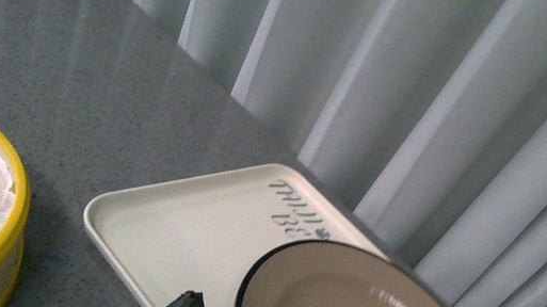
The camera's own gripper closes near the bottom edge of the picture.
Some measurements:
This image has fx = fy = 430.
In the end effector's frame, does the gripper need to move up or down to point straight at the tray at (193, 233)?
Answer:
down
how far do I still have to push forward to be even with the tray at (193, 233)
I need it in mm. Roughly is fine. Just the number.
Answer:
259
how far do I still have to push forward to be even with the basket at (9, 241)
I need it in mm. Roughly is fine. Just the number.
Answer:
114
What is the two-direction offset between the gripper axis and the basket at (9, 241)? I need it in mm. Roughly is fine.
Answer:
left: 187 and down: 60
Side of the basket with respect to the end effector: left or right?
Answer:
left
